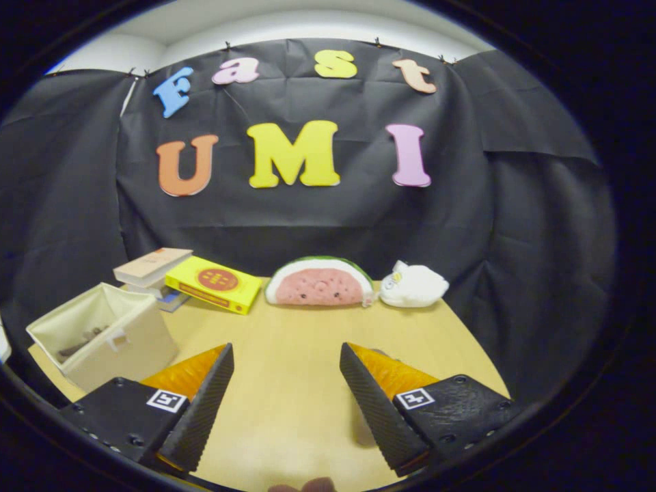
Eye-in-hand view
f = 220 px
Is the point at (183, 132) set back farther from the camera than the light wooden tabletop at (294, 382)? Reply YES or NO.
YES
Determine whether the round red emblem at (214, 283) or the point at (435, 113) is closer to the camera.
That would be the round red emblem at (214, 283).
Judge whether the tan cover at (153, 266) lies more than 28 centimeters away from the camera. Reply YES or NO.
YES
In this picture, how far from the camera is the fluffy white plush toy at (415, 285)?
Somewhere near 56.9 centimeters.
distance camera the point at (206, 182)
It's roughly 80.1 centimeters from the lens.
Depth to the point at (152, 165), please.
Close to 74.0 centimeters.
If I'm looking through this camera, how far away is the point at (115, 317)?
Looks like 29.7 centimeters.
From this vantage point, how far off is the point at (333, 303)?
Maybe 59.6 centimeters.
